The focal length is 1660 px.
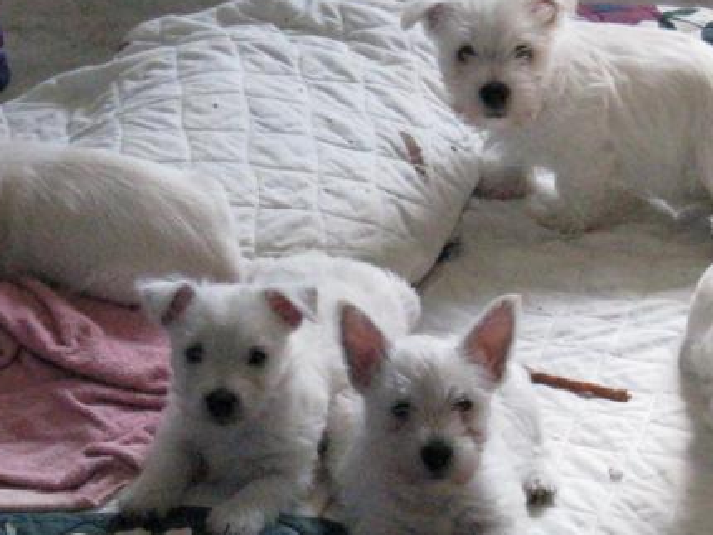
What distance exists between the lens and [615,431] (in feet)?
15.4

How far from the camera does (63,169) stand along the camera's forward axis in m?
5.28

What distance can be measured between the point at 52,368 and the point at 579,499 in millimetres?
1618

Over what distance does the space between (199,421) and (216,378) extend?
0.15 metres

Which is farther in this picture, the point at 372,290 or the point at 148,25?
the point at 148,25

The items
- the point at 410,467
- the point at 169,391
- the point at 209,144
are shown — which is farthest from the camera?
the point at 209,144

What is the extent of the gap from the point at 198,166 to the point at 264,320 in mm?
1401

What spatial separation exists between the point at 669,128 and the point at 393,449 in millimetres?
2138

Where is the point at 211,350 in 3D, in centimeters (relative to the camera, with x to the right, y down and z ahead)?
(-37, 21, 427)

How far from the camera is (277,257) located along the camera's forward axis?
209 inches

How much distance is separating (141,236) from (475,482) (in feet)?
5.04

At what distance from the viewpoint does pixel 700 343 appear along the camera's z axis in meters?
4.91

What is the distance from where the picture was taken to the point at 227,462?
444 centimetres

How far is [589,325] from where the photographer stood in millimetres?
5231

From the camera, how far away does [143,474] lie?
4.39m

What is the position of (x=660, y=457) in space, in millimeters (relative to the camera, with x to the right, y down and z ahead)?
(851, 533, 4575)

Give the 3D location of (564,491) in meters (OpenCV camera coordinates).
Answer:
(0.57, 0.61, 4.47)

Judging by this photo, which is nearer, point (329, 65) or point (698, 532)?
point (698, 532)

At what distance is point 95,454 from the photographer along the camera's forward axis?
4609mm

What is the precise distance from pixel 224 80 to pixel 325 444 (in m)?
1.85

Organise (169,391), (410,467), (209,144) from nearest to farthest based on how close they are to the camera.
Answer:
(410,467), (169,391), (209,144)

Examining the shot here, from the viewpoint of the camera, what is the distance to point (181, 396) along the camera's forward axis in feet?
14.2
